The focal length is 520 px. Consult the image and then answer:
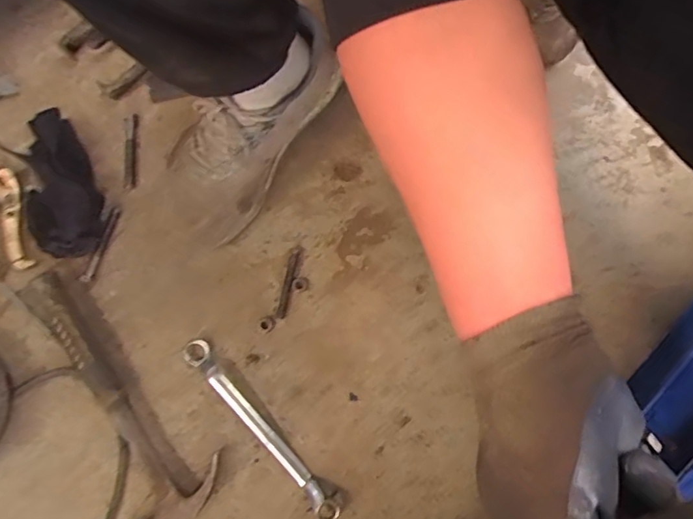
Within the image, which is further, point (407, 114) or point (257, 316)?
point (257, 316)

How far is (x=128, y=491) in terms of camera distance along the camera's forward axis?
0.588 meters

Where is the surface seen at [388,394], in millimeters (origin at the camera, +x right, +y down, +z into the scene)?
(50, 157, 599)

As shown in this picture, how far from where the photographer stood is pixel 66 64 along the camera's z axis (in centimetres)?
69.1

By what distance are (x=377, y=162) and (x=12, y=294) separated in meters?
0.462

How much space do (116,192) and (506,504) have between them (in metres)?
0.589

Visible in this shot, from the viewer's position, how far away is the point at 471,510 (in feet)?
1.870

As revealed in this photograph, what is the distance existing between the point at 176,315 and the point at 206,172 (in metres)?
0.174

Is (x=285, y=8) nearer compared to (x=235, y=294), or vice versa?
(x=285, y=8)

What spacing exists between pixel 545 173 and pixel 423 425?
1.306 feet

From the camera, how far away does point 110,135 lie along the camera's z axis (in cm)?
67.8

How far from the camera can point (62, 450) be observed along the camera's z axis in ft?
1.969

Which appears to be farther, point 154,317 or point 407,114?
point 154,317

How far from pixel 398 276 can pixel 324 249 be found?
0.096m

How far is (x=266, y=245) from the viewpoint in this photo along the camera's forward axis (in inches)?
25.05

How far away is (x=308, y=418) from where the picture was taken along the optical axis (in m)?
0.597

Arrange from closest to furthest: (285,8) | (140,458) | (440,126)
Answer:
(440,126), (285,8), (140,458)

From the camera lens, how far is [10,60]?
0.701m

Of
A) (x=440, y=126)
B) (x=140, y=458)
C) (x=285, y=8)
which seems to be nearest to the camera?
(x=440, y=126)

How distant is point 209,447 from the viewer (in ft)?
1.959

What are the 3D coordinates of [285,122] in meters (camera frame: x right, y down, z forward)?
(-0.065, -0.150, 0.566)

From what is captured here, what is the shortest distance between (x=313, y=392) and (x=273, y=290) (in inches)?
5.12

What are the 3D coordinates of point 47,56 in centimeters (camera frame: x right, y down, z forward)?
(-38.7, -26.4, 69.3)
